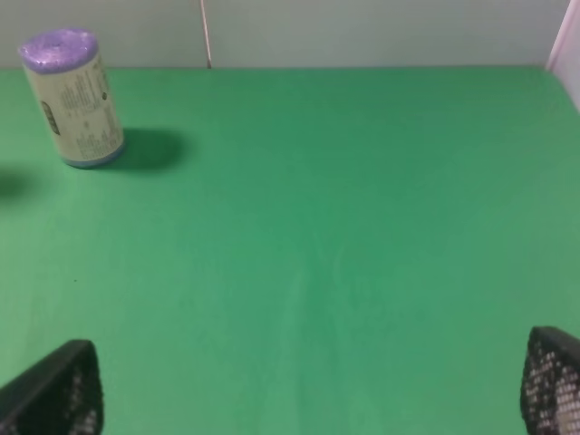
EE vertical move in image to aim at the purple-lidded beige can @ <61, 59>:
up
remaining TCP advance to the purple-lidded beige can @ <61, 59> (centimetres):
35.3
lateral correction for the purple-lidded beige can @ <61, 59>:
left
